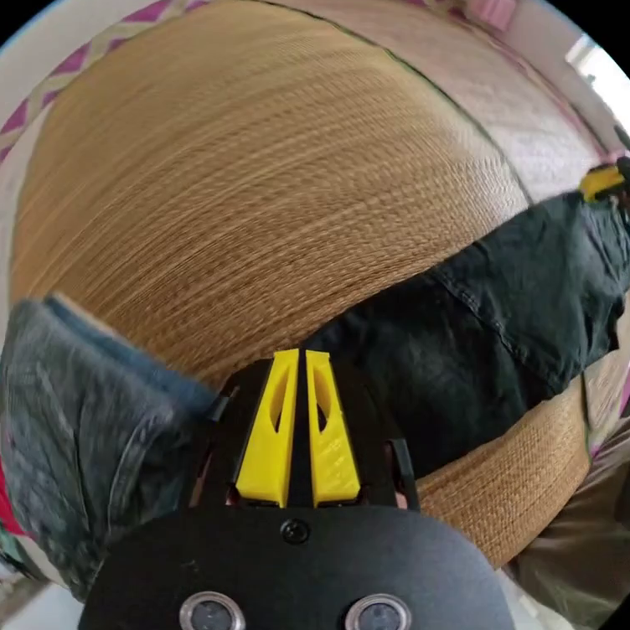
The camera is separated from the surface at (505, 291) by 0.243 metres.
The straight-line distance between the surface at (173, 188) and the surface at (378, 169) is 0.273 metres.
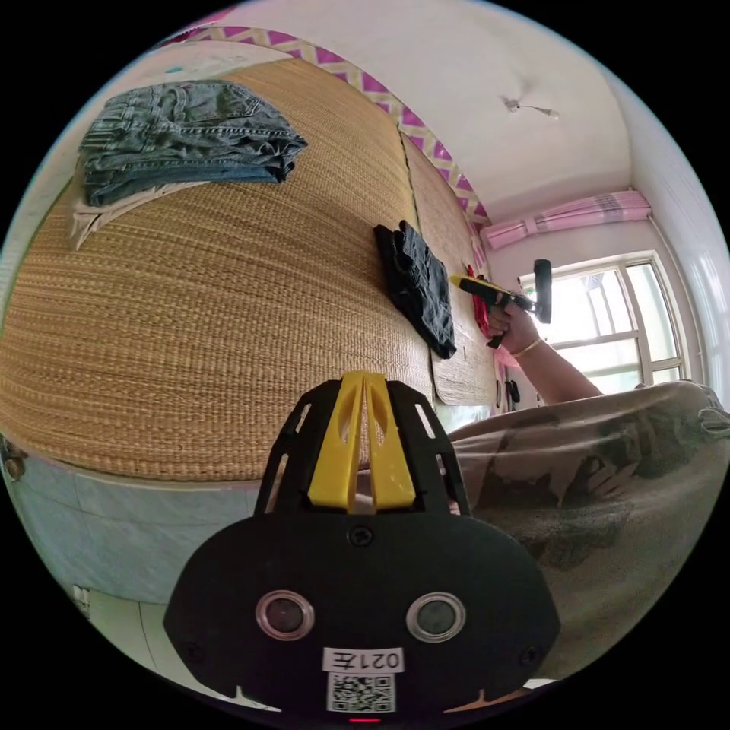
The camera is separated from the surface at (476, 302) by 1.191 metres.
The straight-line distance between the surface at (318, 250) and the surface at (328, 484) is 0.451 metres.
